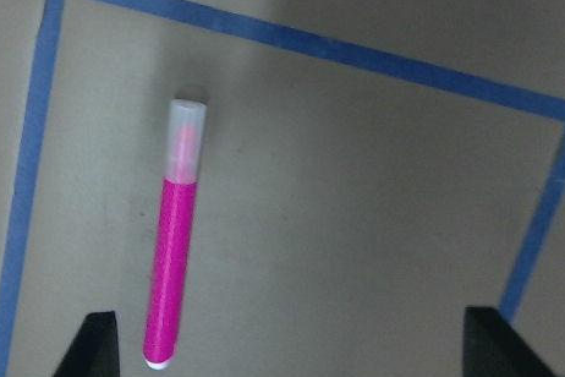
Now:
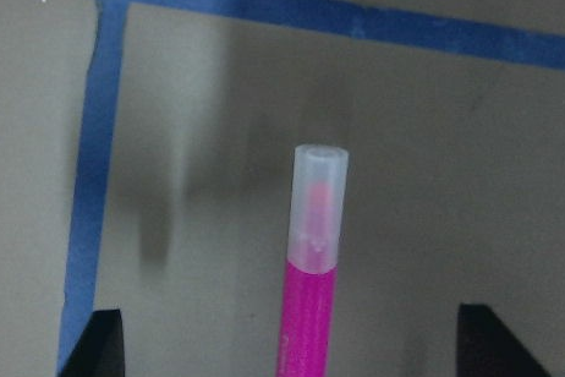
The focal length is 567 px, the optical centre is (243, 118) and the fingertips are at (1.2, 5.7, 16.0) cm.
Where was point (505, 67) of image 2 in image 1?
[313, 61]
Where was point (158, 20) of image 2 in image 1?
[85, 6]
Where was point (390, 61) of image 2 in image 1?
[237, 49]
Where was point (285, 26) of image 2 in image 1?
[168, 18]
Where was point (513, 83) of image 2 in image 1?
[317, 72]
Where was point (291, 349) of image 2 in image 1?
[164, 235]
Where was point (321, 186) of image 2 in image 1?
[187, 127]
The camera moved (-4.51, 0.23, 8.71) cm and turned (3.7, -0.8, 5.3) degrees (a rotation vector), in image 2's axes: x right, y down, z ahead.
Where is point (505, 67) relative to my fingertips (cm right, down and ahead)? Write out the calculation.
Same point in image 1: (313, 61)
Lens distortion: small
With the camera's turn undone = (313, 61) rotated by (-3.7, 0.8, -5.3) degrees = (317, 91)
Parallax in x = 317 - 505 = -188 px
Pixels from centre = 317 - 243 = 74 px
Depth = (focal length × move right - pixels from centre × move ahead) / parallax = (567 × (-4.51) - 74 × 8.71) / (-188) = (-2557.17 - 644.54) / (-188) = -3201.71 / (-188) = 17.0 cm
Right of the camera = (x - centre x) × depth / focal length = (505 - 243) × 17.0 / 567 = 7.9 cm
Down from the camera = (y - centre y) × depth / focal length = (67 - 118) × 17.0 / 567 = -1.5 cm
From the fingertips = (right, down, depth) - fingertips = (7.9, -1.5, 17.0) - (1.2, 5.7, 16.0) = (6.7, -7.2, 1.0) cm
Would the fingertips close on that exact spot? no
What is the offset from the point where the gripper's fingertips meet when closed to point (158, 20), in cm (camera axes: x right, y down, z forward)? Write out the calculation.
Same point in image 1: (85, 6)
Lens distortion: small
With the camera's turn undone = (85, 6) rotated by (-3.7, 0.8, -5.3) degrees = (87, 58)
Parallax in x = 87 - 158 = -71 px
Pixels from centre = 87 - 243 = -156 px
Depth = (focal length × move right - pixels from centre × move ahead) / parallax = (567 × (-4.51) - (-156) × 8.71) / (-71) = (-2557.17 - (-1358.76)) / (-71) = -1198.41 / (-71) = 16.9 cm
Right of the camera = (x - centre x) × depth / focal length = (158 - 243) × 16.9 / 567 = -2.5 cm
Down from the camera = (y - centre y) × depth / focal length = (20 - 118) × 16.9 / 567 = -2.9 cm
From the fingertips = (right, down, depth) - fingertips = (-2.5, -2.9, 16.9) - (1.2, 5.7, 16.0) = (-3.7, -8.6, 0.9) cm
Would the fingertips close on that exact spot? no
